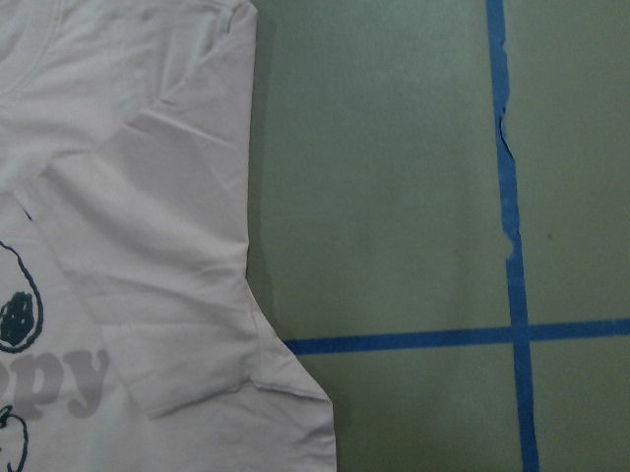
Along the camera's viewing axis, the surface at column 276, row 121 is 11.3 inches out.
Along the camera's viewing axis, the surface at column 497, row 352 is 10.7 inches out.
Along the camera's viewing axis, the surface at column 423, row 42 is 10.9 inches out.
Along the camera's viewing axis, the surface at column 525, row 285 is 10.6 inches out.
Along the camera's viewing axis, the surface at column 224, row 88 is 11.4 inches out.
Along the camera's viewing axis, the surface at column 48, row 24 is 11.9 inches out.
